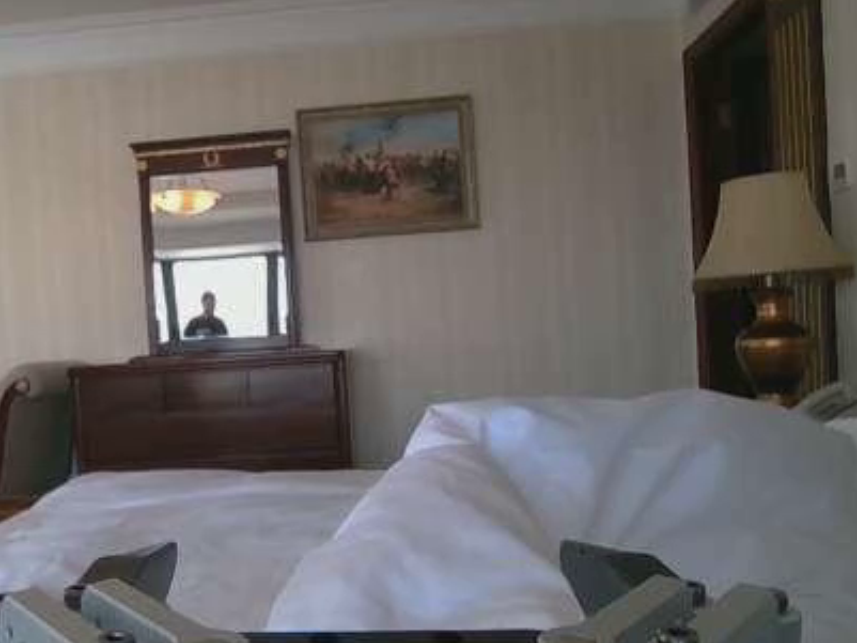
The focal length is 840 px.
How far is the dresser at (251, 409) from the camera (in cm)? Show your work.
Actual size ~ 113.0 cm
Edge pixels: (76, 411), (347, 408)
Size in the image = sqrt((347 - 76)**2 + (411 - 408)**2) = 271 px
Depth = focal length * actual size / size in the image = 840 * 113.0 / 271 = 350.3 cm
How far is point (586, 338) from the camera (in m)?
3.786
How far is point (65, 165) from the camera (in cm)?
397.6
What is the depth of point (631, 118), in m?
3.745
